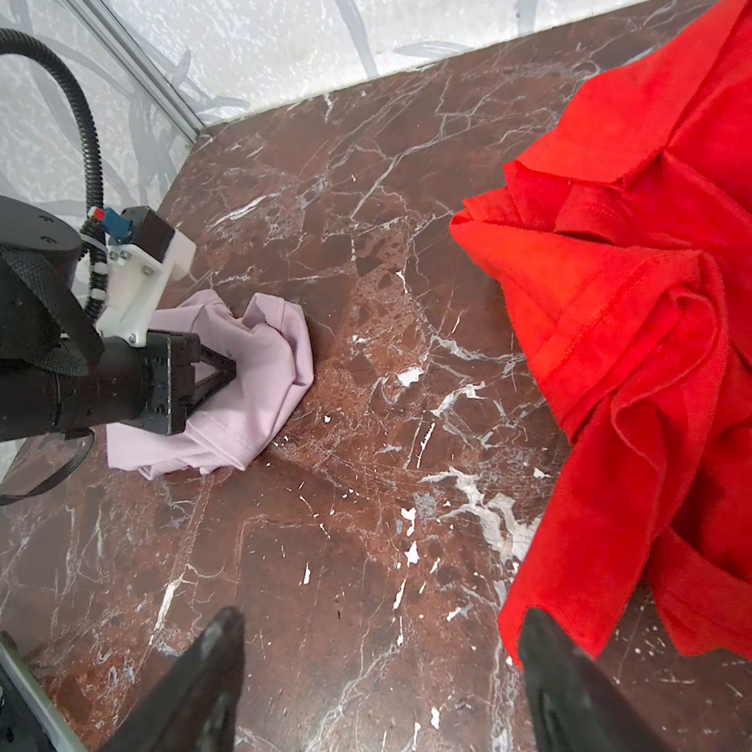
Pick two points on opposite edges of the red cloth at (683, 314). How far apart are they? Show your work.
Actual span ≈ 28.4 cm
Endpoints: (657, 52), (717, 647)
Span in pixels = √((717 − 657)² + (647 − 52)²) = 598 px
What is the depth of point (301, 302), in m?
0.435
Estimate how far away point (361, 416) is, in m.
0.345
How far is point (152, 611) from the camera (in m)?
0.363
